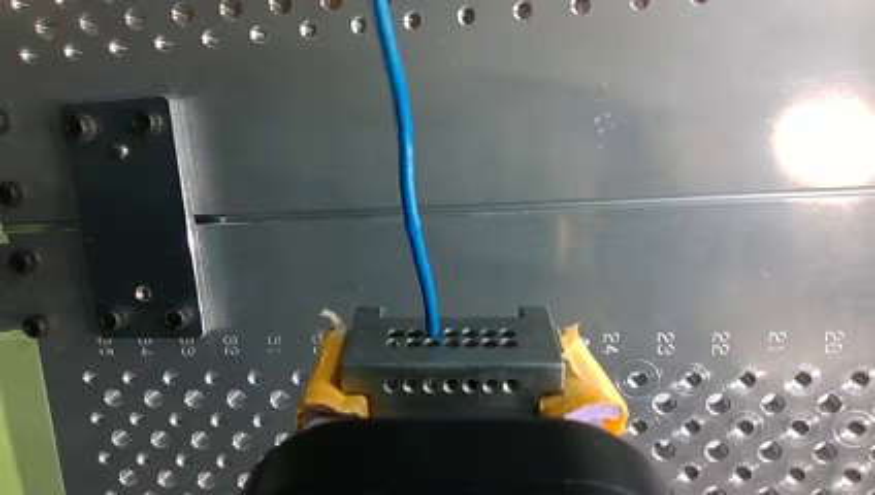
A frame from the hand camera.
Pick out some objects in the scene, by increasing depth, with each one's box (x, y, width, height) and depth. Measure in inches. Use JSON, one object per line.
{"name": "black bolt", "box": [132, 111, 31, 25], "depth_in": 9.8}
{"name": "black bolt", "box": [62, 113, 35, 27], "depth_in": 9.9}
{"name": "black metal plate", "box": [62, 97, 140, 241], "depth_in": 10.0}
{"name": "black bolt", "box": [163, 307, 31, 23], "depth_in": 10.4}
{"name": "black bolt", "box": [0, 182, 25, 26], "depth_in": 10.5}
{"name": "black bolt", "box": [99, 305, 29, 27], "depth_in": 10.6}
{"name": "black bolt", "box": [8, 250, 31, 24], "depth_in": 10.8}
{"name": "black bolt", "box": [21, 314, 29, 24], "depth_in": 10.9}
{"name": "green tape", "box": [0, 330, 64, 165], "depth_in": 11.8}

